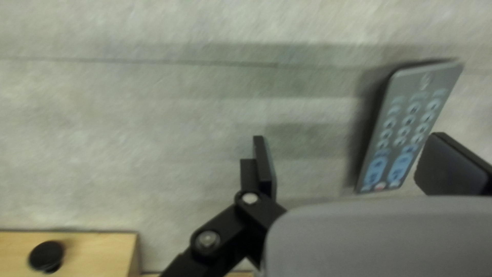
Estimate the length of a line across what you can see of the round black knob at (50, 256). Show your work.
Physical size ≈ 3.1 cm
Edge pixels: (31, 251), (61, 260)
Size in the image = sqrt((61 - 31)^2 + (260 - 251)^2) = 31 px
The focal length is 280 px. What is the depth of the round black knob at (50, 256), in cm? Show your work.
Depth = focal length * physical size / size in the image = 280 * 3.1 / 31 = 28.0 cm
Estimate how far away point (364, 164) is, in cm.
25.8
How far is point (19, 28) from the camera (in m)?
0.170
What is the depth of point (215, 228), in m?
0.099
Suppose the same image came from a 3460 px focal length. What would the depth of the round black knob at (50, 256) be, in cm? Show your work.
Depth = focal length * physical size / size in the image = 3460 * 3.1 / 31 = 346.0 cm
